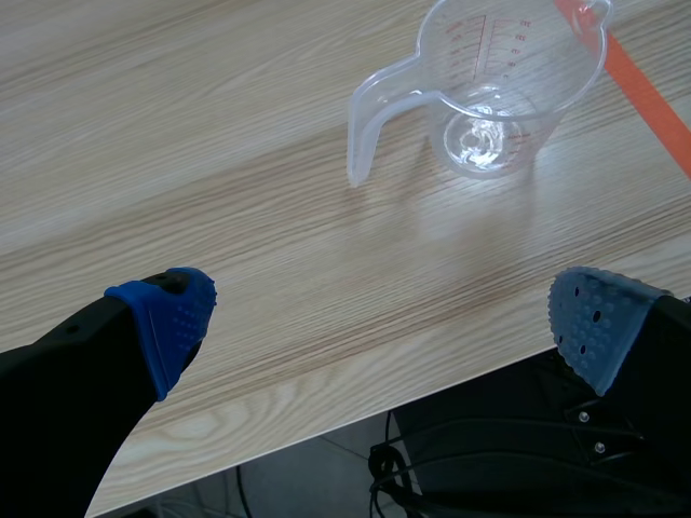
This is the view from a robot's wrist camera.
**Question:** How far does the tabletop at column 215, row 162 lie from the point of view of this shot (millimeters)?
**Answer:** Roughly 325 millimeters.

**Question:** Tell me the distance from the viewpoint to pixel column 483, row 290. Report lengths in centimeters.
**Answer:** Roughly 26 centimeters.

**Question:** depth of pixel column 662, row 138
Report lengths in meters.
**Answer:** That's 0.28 meters.

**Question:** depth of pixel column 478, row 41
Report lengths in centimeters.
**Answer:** 26 centimeters.

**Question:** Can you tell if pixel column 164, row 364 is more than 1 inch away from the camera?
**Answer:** Yes.

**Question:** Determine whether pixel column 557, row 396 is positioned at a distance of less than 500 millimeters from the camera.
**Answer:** Yes.

